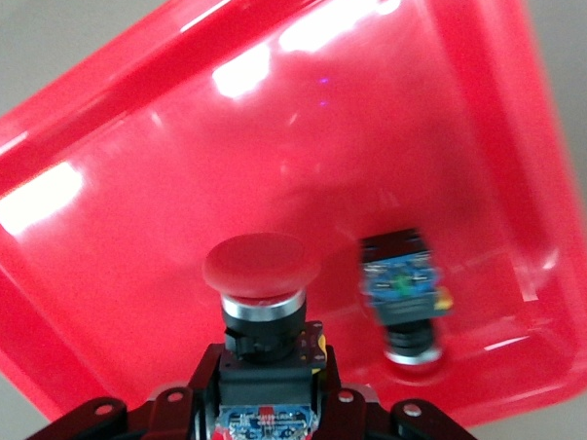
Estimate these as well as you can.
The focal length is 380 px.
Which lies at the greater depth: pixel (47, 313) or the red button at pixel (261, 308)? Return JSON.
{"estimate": "pixel (47, 313)"}
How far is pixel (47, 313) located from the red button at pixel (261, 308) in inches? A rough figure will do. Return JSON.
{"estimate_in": 8}
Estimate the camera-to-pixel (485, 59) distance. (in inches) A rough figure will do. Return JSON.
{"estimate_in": 6}
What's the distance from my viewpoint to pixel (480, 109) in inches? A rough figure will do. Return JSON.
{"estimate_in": 7}
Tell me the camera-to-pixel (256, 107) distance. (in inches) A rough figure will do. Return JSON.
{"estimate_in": 7}
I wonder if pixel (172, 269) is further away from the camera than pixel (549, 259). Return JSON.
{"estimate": true}
